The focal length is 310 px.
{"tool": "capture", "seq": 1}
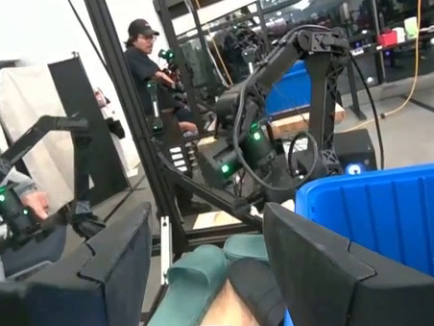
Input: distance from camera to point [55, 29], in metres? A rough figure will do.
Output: 3.7 m
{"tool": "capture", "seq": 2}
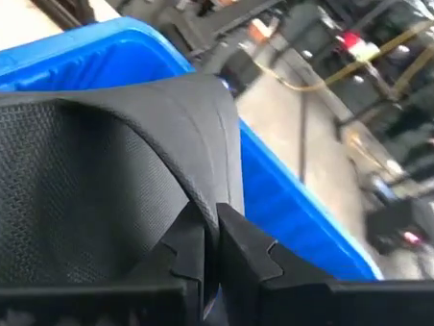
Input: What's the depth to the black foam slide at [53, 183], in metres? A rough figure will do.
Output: 0.1 m
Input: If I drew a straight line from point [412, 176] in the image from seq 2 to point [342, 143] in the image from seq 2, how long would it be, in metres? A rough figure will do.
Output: 0.9 m
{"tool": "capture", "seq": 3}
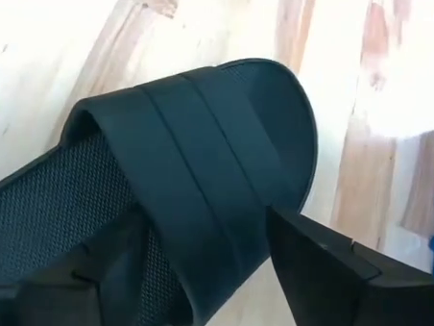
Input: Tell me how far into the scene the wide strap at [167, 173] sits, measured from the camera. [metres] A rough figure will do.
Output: 0.1 m
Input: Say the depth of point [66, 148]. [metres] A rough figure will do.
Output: 0.1 m
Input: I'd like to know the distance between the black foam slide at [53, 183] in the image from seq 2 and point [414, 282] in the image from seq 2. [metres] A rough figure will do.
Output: 0.1 m
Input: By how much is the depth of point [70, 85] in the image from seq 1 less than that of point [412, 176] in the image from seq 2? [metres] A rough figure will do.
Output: 0.8 m
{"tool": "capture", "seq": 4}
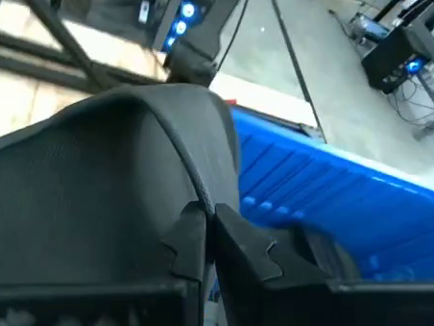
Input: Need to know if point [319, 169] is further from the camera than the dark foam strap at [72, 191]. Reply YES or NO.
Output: YES
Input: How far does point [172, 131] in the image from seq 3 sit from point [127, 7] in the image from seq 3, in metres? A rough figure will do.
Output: 0.1 m
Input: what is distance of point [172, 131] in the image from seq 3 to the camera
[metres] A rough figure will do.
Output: 0.1 m
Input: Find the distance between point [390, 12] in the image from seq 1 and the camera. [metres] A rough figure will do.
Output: 4.3 m
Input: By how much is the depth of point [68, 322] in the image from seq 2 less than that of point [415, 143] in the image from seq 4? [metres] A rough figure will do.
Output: 3.1 m
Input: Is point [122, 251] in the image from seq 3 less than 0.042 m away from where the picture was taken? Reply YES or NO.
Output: NO
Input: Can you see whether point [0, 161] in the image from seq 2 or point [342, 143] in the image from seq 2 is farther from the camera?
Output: point [342, 143] in the image from seq 2
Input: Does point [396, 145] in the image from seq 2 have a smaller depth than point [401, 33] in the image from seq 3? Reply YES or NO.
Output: NO
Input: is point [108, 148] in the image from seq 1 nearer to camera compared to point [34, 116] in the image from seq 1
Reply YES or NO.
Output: NO
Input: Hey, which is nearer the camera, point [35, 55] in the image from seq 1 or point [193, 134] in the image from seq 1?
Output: point [193, 134] in the image from seq 1
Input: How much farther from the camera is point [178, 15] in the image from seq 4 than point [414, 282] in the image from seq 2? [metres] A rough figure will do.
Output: 1.8 m
